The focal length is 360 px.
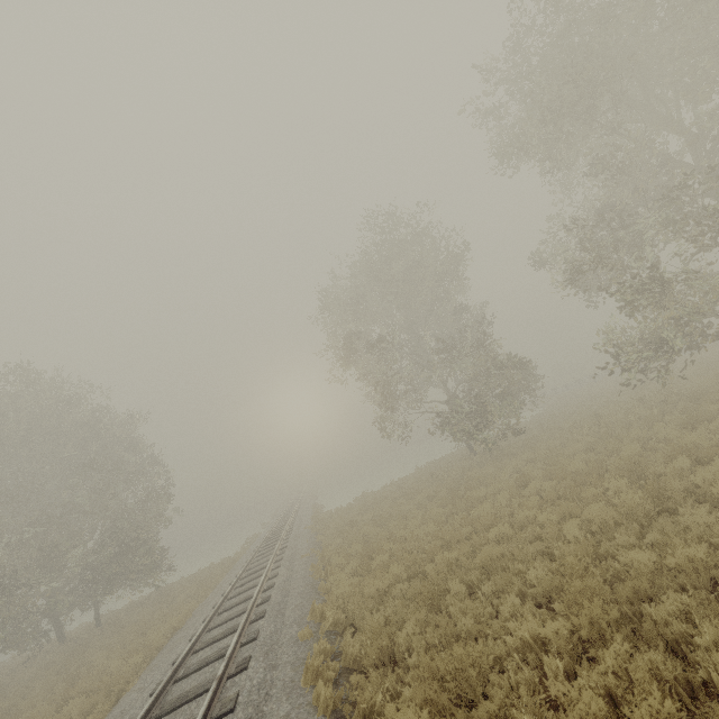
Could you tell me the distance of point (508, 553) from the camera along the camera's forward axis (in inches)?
332

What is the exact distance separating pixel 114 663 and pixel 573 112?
2633cm

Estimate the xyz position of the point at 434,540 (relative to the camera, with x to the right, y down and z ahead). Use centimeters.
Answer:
(231, 562, 1113)

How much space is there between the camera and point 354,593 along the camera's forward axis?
927 centimetres

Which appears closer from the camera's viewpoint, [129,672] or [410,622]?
[410,622]

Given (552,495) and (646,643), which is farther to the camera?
(552,495)

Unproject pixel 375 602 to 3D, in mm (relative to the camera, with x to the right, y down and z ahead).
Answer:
(398, 5936, 8773)

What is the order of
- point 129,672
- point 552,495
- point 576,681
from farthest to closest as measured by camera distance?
1. point 129,672
2. point 552,495
3. point 576,681

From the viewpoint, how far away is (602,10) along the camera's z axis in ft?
41.5

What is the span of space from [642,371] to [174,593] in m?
27.4

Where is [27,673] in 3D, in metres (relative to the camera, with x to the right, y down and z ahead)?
(-16.09, 15.22, 17.42)

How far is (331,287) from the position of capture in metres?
26.7

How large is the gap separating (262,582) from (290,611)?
3.67 m

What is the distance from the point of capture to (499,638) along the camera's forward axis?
594 centimetres

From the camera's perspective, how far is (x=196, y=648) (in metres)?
9.77

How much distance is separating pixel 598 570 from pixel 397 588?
462 cm

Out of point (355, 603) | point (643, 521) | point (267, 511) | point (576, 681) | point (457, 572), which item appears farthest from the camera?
point (267, 511)

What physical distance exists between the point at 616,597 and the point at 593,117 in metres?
18.1

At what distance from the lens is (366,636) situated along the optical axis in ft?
22.7

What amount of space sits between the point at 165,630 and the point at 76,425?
13436 mm

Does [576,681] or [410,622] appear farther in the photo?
[410,622]

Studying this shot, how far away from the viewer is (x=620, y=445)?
11.8m

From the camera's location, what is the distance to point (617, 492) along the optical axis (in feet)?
28.9
